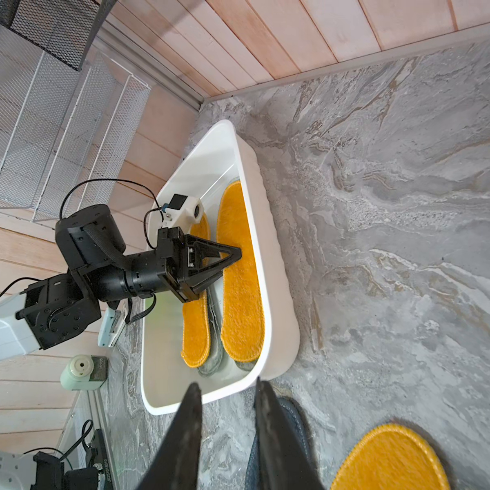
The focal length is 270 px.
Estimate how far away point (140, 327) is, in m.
0.60
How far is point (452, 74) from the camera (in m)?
0.25
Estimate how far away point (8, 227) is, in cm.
60.4
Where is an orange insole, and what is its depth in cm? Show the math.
Location: (242, 303)
Edge pixels: (236, 182), (244, 361)
Apparent size = sqrt((244 - 236)^2 + (361 - 182)^2) = 179 px
Real size: about 24.0 cm
Distance = focal length * real size / apparent size = 270 * 24.0 / 179 = 36.2 cm
